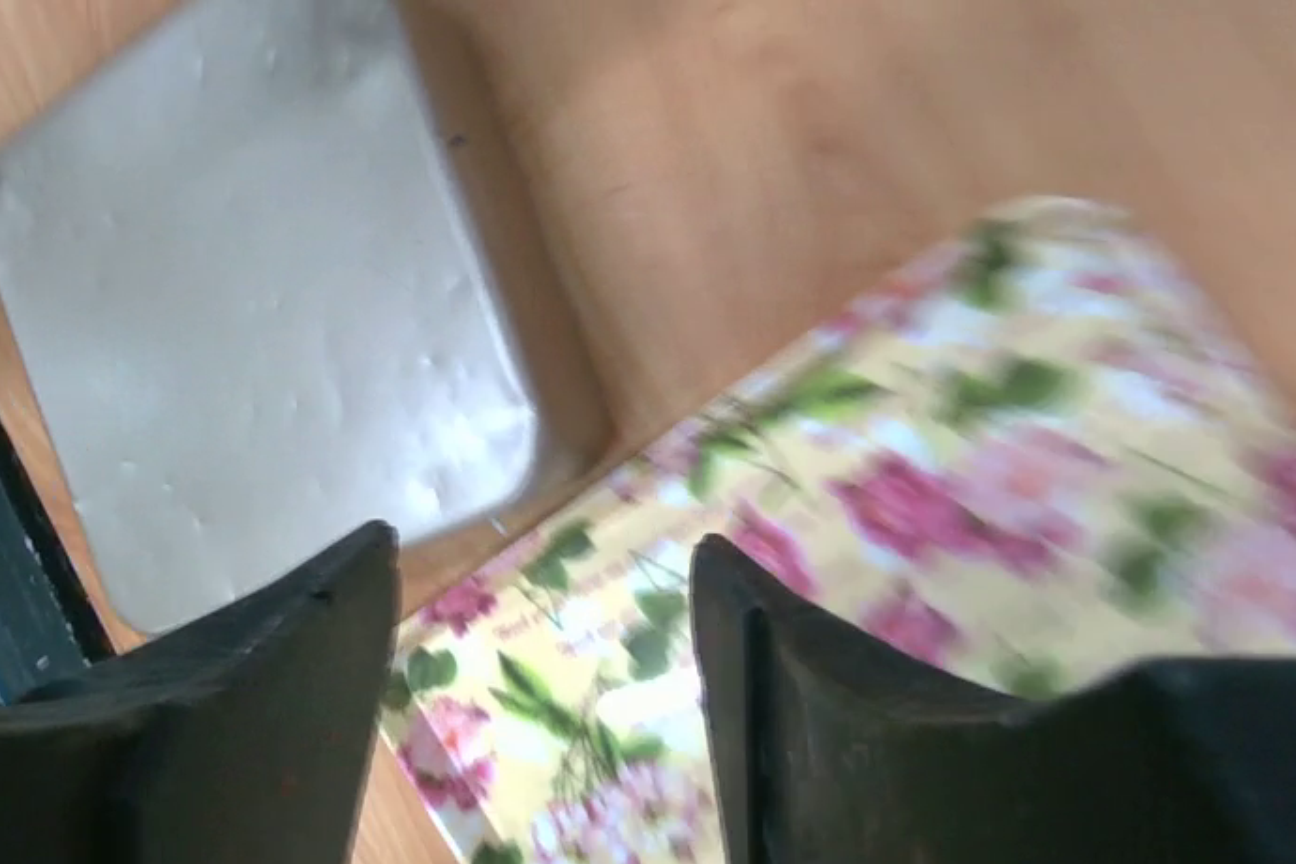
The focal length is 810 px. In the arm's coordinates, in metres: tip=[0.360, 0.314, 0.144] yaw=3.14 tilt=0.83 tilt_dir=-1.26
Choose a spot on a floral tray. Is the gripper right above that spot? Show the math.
Floral tray: at (1017, 468)
Going straight down, the gripper lands at: (687, 462)
Error right in the image ≈ 0.101 m
Error up in the image ≈ 0.001 m
Image right, in the arm's axes = (cos(yaw), sin(yaw)) = (cos(3.14), sin(3.14)) = (-1.000, 0.002)
Image up, in the arm's axes = (-sin(yaw), cos(yaw)) = (-0.002, -1.000)
Move = error right * image right + error up * image up = 0.101 * (-1.000, 0.002) + 0.001 * (-0.002, -1.000) = (-0.101, -0.001) m
New position = tip + move = (0.360, 0.314) + (-0.101, -0.001) = (0.259, 0.313) m
Distance to move = sqrt((-0.101)^2 + (-0.001)^2) = 0.101 m
Lined up (within 0.02 m)? 0.101 >= 0.02, so no
